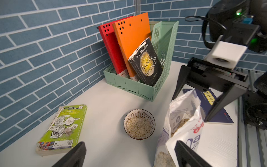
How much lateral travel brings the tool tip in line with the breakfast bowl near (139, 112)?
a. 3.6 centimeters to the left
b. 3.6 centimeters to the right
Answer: b
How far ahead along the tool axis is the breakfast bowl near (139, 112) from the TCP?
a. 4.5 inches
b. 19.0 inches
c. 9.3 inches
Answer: c
